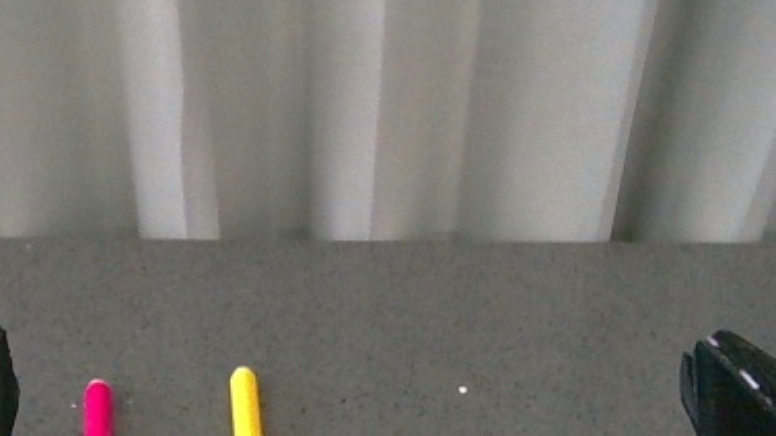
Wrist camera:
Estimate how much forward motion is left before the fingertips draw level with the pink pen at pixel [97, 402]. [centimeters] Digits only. 27.3
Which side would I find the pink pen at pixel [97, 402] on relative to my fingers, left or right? left
